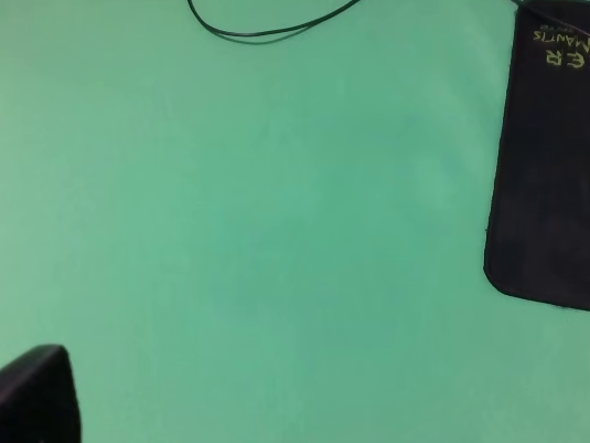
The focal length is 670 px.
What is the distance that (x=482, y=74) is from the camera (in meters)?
0.455

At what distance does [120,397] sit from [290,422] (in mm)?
90

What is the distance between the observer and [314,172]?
0.422 m

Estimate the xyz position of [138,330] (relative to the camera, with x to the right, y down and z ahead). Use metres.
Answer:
(-0.086, 0.060, 0.375)

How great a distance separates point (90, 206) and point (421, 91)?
8.95 inches

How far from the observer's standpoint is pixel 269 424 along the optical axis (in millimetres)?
343

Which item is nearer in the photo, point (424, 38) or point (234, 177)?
point (234, 177)

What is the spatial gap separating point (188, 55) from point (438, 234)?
0.724 feet

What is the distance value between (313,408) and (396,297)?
0.077 m

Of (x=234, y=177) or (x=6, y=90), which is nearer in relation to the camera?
(x=234, y=177)

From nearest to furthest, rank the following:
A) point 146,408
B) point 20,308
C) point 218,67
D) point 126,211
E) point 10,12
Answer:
point 146,408, point 20,308, point 126,211, point 218,67, point 10,12

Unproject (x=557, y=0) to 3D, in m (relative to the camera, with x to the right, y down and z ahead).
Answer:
(0.191, -0.160, 0.483)

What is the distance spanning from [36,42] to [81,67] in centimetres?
4.5

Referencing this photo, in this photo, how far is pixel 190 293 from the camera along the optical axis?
384 millimetres

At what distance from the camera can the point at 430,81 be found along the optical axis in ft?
1.491

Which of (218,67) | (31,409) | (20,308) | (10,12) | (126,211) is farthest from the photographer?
(10,12)

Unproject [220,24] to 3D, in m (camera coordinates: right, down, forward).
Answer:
(-0.055, -0.143, 0.494)

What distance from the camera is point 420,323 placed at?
0.366 m

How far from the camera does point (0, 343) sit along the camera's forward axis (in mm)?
376

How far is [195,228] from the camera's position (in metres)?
0.406

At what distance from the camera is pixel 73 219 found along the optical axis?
415 millimetres

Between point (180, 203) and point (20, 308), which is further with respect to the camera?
point (180, 203)

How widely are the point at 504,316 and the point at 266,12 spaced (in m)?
0.280
